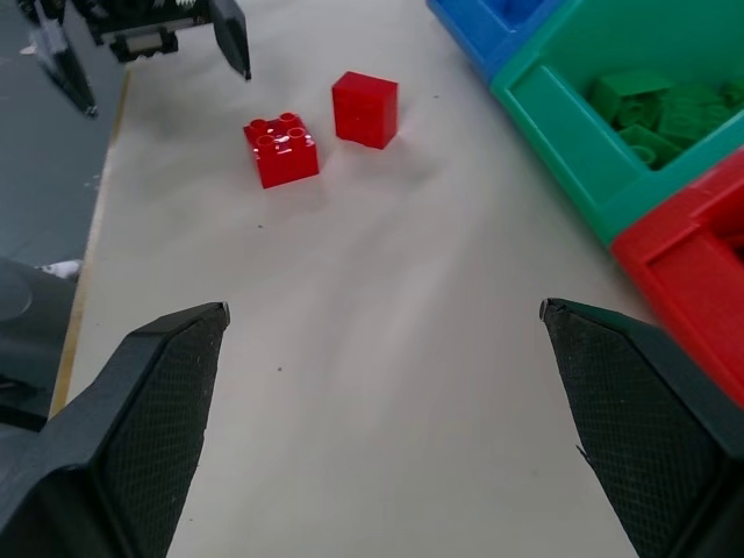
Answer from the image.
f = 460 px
| the red block at column 365, row 101 grasp width | 1.4 in. |
| depth at the red block at column 365, row 101 | 9.6 in. |
